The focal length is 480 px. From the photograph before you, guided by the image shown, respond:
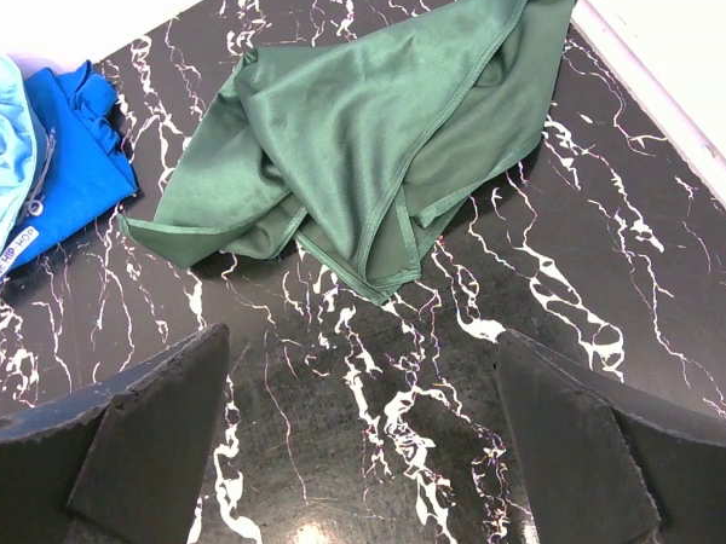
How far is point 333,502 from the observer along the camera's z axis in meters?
0.32

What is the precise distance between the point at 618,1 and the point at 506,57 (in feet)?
0.34

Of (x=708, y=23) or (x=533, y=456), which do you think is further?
(x=708, y=23)

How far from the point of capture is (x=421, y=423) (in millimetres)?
323

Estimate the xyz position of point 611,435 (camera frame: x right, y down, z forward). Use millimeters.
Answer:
(42, 28, 79)

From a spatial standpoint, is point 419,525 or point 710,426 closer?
point 710,426

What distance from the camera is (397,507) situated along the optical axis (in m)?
0.31

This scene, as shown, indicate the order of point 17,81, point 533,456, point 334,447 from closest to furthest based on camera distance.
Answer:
point 533,456
point 334,447
point 17,81

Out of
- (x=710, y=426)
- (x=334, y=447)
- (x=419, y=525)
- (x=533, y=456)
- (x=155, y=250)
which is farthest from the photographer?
(x=155, y=250)

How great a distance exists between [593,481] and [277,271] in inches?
12.97

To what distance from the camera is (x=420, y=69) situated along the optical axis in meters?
0.39

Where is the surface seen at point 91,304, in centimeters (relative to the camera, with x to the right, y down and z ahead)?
(-25.2, 3.0, 43.5)

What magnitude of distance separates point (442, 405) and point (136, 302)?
0.929ft

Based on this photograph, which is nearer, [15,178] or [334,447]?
[334,447]

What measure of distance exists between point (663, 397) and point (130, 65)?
595mm

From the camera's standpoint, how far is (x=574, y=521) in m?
0.09

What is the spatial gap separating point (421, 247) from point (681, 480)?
11.96 inches

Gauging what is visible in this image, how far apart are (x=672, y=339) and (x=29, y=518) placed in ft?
1.11

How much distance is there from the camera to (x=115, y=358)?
0.41 m

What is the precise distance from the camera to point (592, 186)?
13.53 inches

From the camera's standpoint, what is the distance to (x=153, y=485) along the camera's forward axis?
0.10m

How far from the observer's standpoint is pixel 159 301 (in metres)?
0.41

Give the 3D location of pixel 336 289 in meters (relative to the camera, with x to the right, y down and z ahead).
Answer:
(-0.021, 0.014, 0.373)
